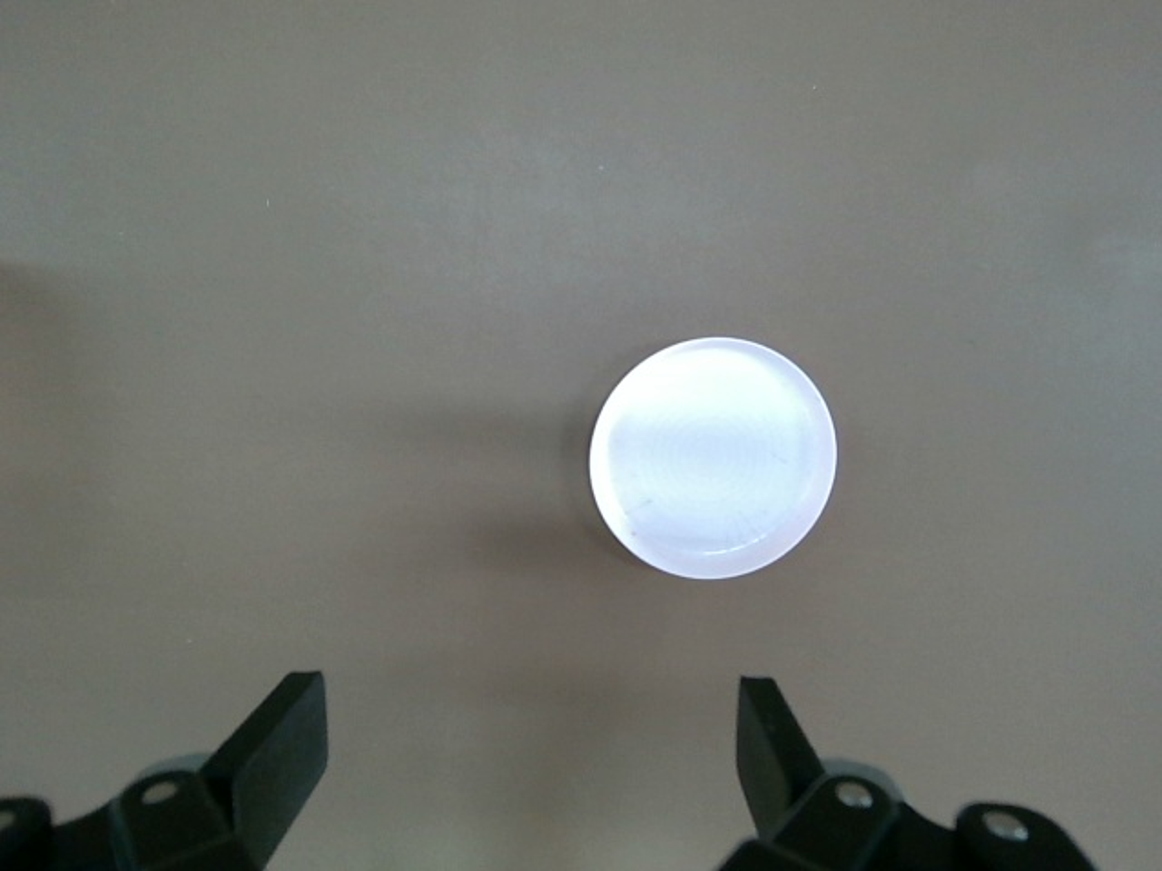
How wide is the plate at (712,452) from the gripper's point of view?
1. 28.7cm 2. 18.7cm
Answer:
2.
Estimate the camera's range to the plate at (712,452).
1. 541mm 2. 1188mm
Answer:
1.
